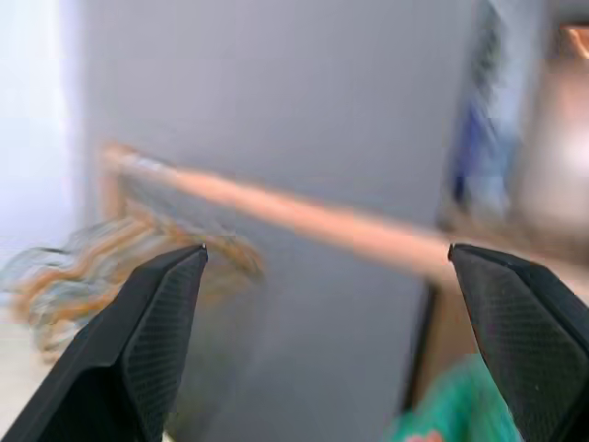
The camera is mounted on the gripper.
Query: Estimate the distance from the camera to the surface at <179, 280>.
Result: roughly 8.3 cm
Query: what is distance between the surface at <191, 263> and the surface at <515, 369>
Result: roughly 7.6 cm
Query: Could you work out the distance between the surface at <179, 283> and the surface at <543, 345>?
Result: roughly 7.4 cm
Query: Say the depth of the surface at <515, 369>.
Result: roughly 7.5 cm
Query: how far between the surface at <502, 316> and the surface at <179, 280>
Result: roughly 7.2 cm
Query: Give me the range from the camera to the surface at <543, 345>.
Result: roughly 6.7 cm
